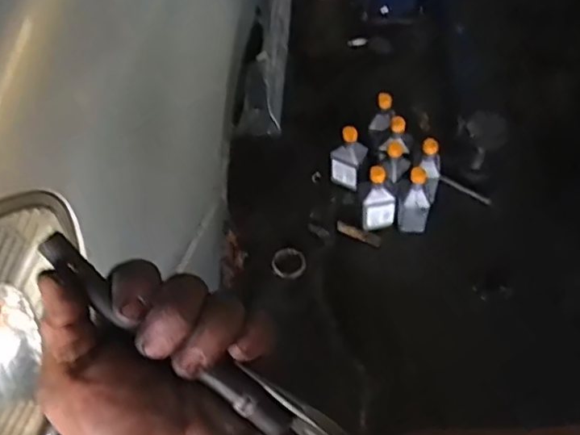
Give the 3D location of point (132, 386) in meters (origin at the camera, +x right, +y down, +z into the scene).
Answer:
(-0.074, 0.080, 0.275)

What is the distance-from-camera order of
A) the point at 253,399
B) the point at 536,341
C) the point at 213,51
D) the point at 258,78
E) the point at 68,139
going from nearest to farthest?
the point at 253,399 → the point at 68,139 → the point at 213,51 → the point at 258,78 → the point at 536,341

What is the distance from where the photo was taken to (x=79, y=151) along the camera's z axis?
586mm

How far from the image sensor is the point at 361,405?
1.469 meters

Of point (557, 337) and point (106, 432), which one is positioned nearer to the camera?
point (106, 432)

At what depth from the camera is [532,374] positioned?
1.756 meters

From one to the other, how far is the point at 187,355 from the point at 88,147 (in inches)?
14.52

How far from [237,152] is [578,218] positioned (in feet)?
3.350

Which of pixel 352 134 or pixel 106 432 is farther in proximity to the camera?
pixel 352 134

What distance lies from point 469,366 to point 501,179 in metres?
0.612

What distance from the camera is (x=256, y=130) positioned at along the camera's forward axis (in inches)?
53.88

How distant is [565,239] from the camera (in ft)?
5.539

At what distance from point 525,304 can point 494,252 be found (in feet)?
0.603

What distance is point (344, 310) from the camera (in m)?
1.644

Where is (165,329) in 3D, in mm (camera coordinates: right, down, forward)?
(-60, 55, 284)

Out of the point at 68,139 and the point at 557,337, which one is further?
the point at 557,337

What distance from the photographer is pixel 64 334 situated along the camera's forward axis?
0.280m

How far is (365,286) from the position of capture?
5.572ft

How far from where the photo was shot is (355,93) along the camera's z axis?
80.21 inches

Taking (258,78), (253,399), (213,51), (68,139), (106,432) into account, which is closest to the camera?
(106,432)

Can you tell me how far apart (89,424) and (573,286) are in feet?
5.506

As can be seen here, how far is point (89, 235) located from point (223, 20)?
0.300 m

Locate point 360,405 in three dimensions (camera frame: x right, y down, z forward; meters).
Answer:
(0.182, 0.481, 1.468)
